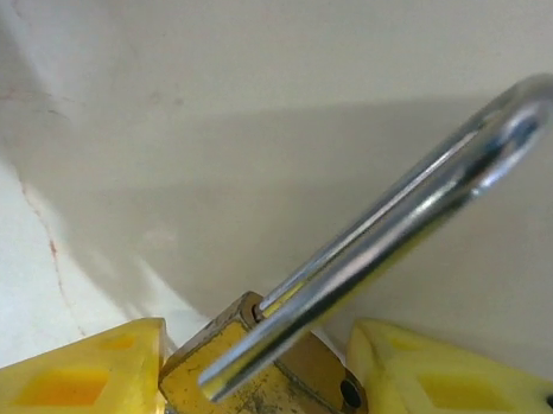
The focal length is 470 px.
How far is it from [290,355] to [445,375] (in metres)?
0.02

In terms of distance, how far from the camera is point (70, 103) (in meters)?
0.09

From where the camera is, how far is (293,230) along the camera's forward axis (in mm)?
88

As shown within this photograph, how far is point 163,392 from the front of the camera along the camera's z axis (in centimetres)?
8.3

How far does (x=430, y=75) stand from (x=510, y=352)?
0.178 ft

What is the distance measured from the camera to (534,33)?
0.215 feet

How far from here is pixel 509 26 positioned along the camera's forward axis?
6.6 cm

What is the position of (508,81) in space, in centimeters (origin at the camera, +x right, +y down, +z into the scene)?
(3.4, -1.9, 6.9)

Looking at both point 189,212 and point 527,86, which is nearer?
point 527,86

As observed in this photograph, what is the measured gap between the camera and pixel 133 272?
0.329 ft

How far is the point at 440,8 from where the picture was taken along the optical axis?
6.6 cm

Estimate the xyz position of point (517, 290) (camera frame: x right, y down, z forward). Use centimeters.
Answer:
(4.2, 1.4, 8.3)

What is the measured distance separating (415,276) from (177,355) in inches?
1.77

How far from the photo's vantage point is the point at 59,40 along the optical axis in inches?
3.16

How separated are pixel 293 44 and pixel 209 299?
0.06 meters

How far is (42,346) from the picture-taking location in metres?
0.12

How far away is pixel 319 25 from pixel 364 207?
3.2cm

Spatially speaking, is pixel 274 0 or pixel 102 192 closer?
pixel 274 0

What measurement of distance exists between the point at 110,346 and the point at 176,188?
3.0 cm

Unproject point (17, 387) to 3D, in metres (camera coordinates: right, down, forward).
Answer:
(-0.037, 0.026, 0.066)

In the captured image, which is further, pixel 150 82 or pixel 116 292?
pixel 116 292
